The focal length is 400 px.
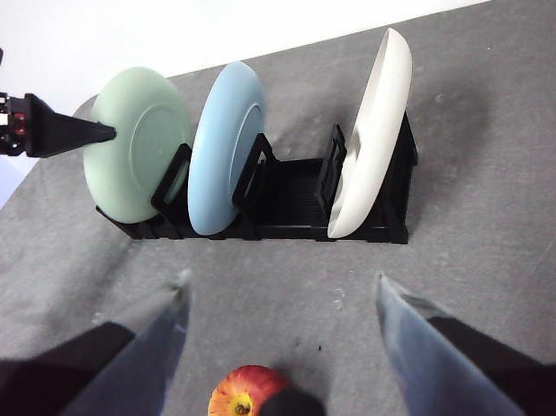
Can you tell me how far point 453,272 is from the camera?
37.4cm

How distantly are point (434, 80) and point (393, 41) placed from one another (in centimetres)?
24.7

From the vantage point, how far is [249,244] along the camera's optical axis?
1.659 feet

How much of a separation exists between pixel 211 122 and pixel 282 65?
1.319 ft

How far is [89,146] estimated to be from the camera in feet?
1.48

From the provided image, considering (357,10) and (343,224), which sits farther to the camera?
(357,10)

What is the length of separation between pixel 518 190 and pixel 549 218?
0.04 m

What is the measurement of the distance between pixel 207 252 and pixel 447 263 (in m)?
0.29

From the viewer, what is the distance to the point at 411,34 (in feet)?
2.02

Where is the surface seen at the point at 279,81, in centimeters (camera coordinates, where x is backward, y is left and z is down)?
(-69.8, -0.2, -21.9)

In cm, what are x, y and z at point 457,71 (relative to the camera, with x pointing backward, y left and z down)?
(-52.5, -23.3, -17.8)

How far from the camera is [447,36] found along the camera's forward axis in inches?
22.63

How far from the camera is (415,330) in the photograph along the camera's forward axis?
0.10m

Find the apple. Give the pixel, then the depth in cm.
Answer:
(247, 395), 32.6 cm

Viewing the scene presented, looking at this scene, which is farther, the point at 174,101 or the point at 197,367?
the point at 174,101

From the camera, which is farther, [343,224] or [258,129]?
[258,129]

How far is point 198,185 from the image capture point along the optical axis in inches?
15.11

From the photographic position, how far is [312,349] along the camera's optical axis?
0.39m
